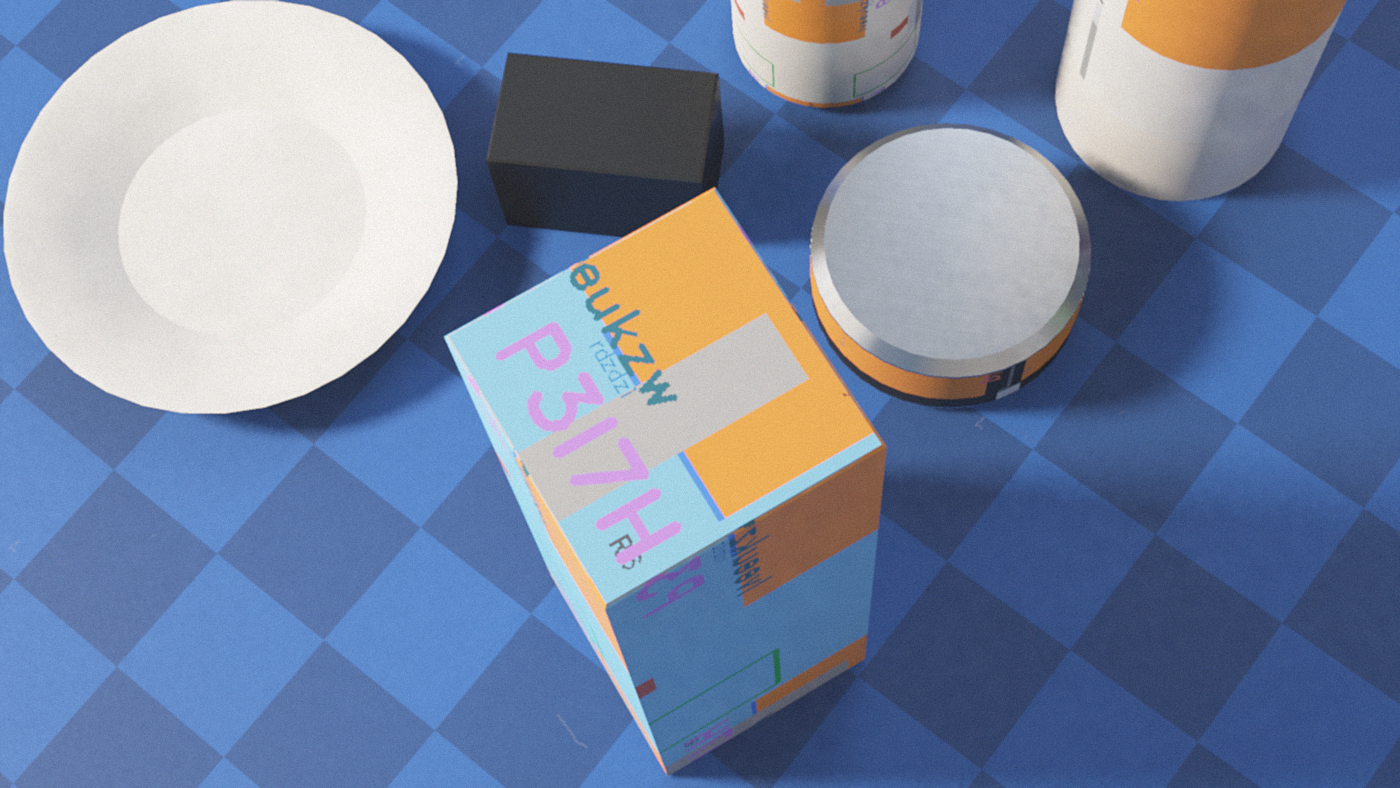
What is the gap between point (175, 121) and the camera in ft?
2.229

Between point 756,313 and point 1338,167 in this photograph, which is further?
point 1338,167

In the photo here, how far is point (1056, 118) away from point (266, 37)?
26.3 centimetres

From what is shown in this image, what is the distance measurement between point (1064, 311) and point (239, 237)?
26.6 centimetres

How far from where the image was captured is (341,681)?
0.615m

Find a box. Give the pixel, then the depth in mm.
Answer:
(602,143), 621 mm

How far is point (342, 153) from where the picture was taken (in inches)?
26.53

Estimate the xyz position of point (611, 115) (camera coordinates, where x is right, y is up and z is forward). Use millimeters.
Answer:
(-27, 85, 625)

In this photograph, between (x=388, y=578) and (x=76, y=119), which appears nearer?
(x=388, y=578)

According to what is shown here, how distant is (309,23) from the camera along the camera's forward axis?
675 millimetres

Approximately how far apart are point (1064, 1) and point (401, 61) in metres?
0.222

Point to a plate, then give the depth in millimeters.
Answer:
(230,206), 669 millimeters

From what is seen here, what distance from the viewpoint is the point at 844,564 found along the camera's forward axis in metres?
0.495

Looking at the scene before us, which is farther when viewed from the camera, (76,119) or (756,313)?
(76,119)

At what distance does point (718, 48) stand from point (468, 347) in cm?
27.3

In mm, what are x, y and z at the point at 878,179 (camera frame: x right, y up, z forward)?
(55, 66, 626)

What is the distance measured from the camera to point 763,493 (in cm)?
42.5

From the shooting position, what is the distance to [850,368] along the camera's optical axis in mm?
636

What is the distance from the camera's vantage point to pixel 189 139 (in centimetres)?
67.9
